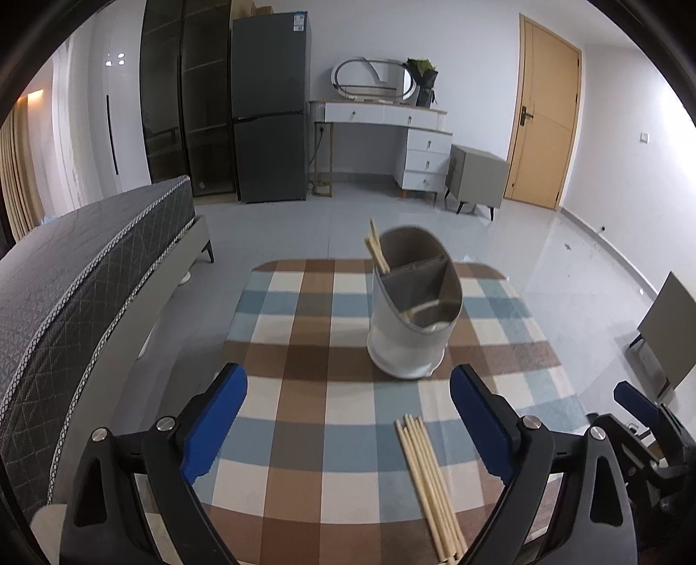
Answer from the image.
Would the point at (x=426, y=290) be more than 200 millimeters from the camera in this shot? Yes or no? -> Yes.
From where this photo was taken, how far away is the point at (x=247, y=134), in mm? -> About 1427 millimeters.
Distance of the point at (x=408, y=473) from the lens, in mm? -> About 254 millimeters.
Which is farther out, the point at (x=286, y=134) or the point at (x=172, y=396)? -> The point at (x=286, y=134).
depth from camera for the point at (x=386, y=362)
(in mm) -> About 348 millimeters.
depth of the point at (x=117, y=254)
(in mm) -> About 527 millimeters.
